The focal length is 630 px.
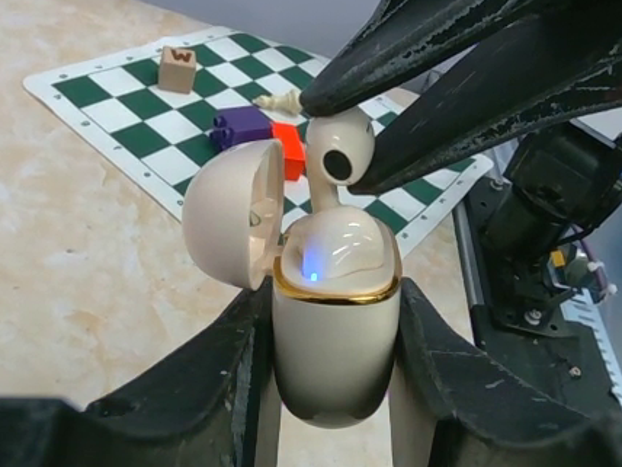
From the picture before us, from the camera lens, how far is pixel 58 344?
14.81 inches

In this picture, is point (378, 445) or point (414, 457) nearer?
point (414, 457)

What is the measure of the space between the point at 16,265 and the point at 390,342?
1.176 ft

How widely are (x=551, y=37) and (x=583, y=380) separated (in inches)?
16.80

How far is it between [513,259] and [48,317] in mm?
374

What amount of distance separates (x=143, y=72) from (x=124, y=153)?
0.408 feet

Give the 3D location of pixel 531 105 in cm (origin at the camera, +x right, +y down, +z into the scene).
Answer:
(4.2, -2.5, 11.9)

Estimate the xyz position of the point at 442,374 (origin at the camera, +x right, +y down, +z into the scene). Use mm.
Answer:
(18, 19, 87)

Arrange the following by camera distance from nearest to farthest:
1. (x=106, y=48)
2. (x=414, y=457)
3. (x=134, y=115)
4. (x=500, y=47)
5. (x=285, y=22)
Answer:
(x=414, y=457), (x=500, y=47), (x=134, y=115), (x=106, y=48), (x=285, y=22)

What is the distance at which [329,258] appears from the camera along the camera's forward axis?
0.344ft

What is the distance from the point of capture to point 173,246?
18.04 inches

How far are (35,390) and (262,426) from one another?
298mm

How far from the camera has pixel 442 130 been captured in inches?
4.87

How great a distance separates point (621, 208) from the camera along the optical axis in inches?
27.71

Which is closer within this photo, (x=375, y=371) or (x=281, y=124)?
(x=375, y=371)

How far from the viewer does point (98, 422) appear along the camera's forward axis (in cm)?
4.1

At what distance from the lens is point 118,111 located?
1.786 ft

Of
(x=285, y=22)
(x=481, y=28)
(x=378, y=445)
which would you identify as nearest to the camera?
(x=481, y=28)

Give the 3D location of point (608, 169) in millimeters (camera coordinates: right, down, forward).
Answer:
(219, -47, 451)

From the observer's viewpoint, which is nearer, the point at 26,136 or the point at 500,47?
the point at 500,47

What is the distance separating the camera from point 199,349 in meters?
0.098

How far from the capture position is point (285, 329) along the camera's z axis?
4.11 inches
